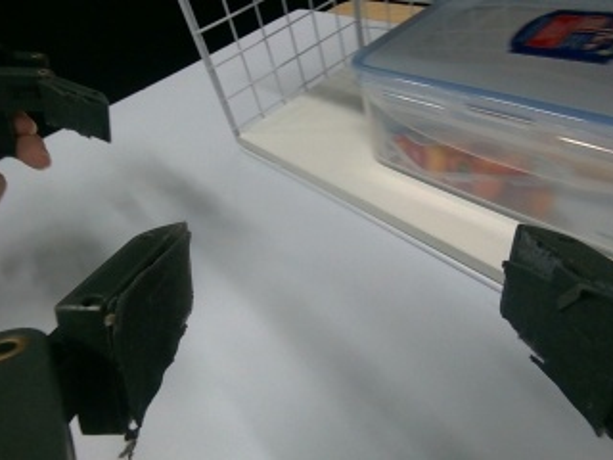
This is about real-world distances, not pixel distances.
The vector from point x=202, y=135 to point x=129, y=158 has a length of 7.0 centimetres.
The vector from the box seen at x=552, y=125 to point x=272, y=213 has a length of 17.2 centimetres.
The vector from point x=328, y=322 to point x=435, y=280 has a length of 6.0 centimetres.
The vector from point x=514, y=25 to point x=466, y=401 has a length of 18.9 centimetres.
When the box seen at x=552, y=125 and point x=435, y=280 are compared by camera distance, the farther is point x=435, y=280.
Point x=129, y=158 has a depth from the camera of 38.2 centimetres.
